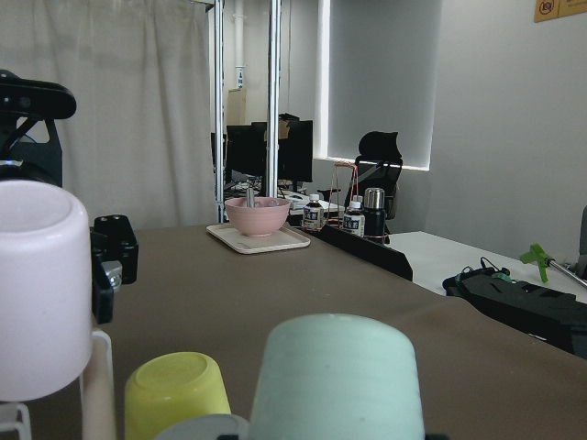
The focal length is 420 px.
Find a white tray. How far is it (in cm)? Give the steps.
Location: (284, 238)
Edges: (218, 237), (309, 243)
Size in the image = sqrt((309 - 218)^2 + (243 - 237)^2) = 91 px
Real size ≈ 25.7 cm
Depth = focal length * real size / size in the image = 420 * 25.7 / 91 = 118.6 cm
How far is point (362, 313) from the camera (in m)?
0.739
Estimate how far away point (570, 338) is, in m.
0.655
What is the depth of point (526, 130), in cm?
266.9
